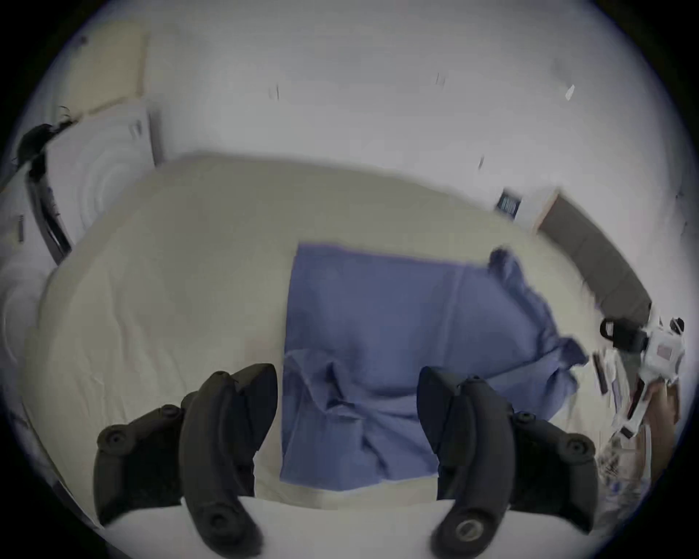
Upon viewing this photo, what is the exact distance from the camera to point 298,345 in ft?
0.762

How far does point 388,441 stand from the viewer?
0.178m

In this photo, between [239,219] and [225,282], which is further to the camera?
[239,219]

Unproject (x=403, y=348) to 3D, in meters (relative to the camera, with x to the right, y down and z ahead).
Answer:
(0.073, 0.092, 0.263)

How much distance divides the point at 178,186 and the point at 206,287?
0.444 m

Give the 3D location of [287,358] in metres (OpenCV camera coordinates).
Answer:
(-0.071, 0.090, 0.219)

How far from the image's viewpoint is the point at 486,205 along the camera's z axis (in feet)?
3.032

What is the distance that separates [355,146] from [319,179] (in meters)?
0.312

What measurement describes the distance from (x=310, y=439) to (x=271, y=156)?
0.955 m

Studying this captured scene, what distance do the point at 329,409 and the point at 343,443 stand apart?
3.9cm

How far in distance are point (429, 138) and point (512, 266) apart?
0.658 m

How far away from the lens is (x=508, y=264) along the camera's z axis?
403 millimetres

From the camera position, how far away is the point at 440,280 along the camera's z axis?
380mm

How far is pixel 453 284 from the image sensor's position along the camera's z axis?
0.384 m

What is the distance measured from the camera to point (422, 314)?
0.312 metres

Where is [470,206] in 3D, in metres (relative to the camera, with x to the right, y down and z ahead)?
(0.601, -0.368, 0.880)

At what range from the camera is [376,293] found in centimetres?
31.9

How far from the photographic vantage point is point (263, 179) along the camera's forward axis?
0.527 m

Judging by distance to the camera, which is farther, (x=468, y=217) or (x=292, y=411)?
(x=468, y=217)

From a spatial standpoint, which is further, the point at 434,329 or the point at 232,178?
the point at 232,178

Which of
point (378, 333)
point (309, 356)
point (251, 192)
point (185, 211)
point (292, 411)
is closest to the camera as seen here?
point (292, 411)

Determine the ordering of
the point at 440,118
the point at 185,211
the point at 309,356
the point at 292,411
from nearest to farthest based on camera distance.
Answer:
1. the point at 292,411
2. the point at 309,356
3. the point at 185,211
4. the point at 440,118

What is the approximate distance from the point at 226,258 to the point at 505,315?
1.790 ft
